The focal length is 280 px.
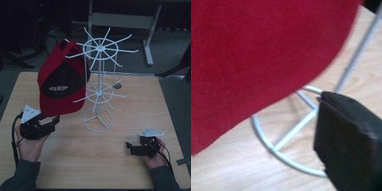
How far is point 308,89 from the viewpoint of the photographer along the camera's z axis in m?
0.39

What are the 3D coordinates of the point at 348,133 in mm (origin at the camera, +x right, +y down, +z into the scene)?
(18, 11, 89)

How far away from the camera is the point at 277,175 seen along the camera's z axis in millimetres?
275

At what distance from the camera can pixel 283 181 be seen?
0.27m

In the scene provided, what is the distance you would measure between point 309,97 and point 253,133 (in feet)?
0.35

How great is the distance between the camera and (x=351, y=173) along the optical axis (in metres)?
0.09

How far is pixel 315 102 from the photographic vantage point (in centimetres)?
37.5

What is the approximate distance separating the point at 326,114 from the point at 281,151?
20.5cm

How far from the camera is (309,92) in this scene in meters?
0.39

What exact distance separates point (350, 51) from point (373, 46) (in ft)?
0.21

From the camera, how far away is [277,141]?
1.005ft

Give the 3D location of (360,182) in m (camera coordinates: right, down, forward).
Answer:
(0.020, 0.024, 0.084)

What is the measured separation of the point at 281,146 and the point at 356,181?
212 mm

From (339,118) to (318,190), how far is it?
0.20 metres

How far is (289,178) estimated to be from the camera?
0.28 m

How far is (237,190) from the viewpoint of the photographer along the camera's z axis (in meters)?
0.25

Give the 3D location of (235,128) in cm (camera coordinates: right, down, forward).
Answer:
(-5.4, 3.6, 30.0)

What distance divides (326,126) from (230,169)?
18.3 centimetres
